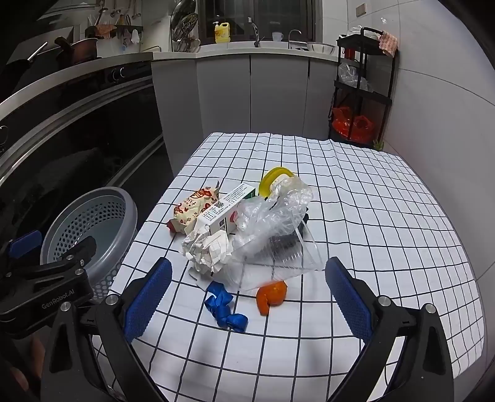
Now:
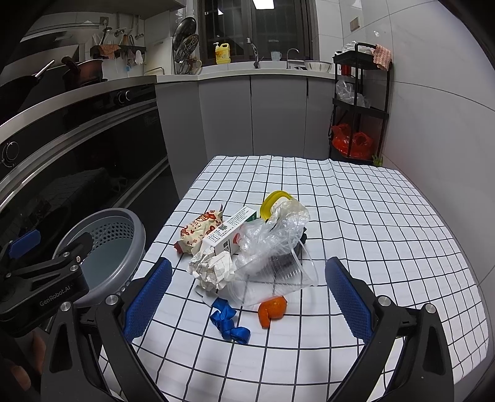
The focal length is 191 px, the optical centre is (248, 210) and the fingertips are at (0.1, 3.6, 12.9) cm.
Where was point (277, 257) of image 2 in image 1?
[277, 238]
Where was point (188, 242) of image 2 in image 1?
[182, 221]
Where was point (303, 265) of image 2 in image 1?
[304, 247]
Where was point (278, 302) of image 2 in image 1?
[278, 288]
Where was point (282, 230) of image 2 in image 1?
[284, 209]
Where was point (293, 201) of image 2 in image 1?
[295, 179]
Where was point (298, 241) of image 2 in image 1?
[301, 221]
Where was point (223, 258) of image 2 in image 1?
[219, 238]
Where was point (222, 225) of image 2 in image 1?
[218, 202]
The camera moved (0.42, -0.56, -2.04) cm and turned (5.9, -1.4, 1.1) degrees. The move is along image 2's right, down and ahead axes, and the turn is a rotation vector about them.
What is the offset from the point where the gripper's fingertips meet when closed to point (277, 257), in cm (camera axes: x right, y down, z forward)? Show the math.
In image 1: (277, 238)
Lens distortion: small
With the camera's turn undone = (277, 238) rotated by (-5.9, 1.4, -1.1) degrees = (283, 258)
Shift in x = 283 - 277 = 6 px, too small to triangulate
Estimated depth ~ 24.8 cm
Right of the camera = (x - centre x) * depth / focal length = (277 - 248) * 24.8 / 191 = 3.8 cm
Down from the camera = (y - centre y) * depth / focal length = (257 - 210) * 24.8 / 191 = 6.1 cm
Offset = (right, down, depth) - fingertips = (3.8, 6.1, 24.8) - (0.1, 3.6, 12.9) = (3.7, 2.5, 11.9) cm
If I closed now, would that point be between the fingertips? no
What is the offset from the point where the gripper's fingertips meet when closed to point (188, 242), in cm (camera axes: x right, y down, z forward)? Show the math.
In image 1: (182, 221)
Lens distortion: small
With the camera's turn undone = (182, 221) rotated by (-5.9, 1.4, -1.1) degrees = (187, 242)
Shift in x = 187 - 188 = -1 px, too small to triangulate
Estimated depth ~ 28.9 cm
Right of the camera ~ -9.5 cm
Down from the camera ~ 5.1 cm
Offset = (right, down, depth) - fingertips = (-9.5, 5.1, 28.9) - (0.1, 3.6, 12.9) = (-9.6, 1.5, 16.0) cm
If I closed now, would that point be between the fingertips? no
